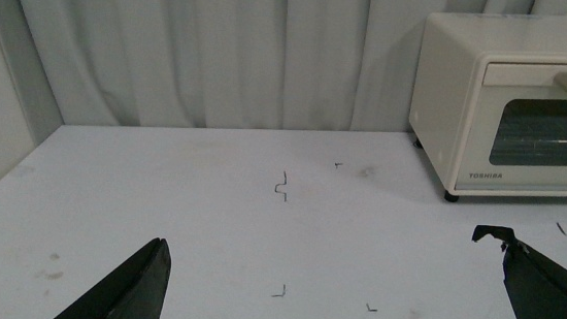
From the tips of the fingers, how far forward along the approach axis is the oven at (519, 107) (millimeters)? -> 339 mm
Looking at the gripper, is the oven at (519, 107) off to its left or its right? -> right
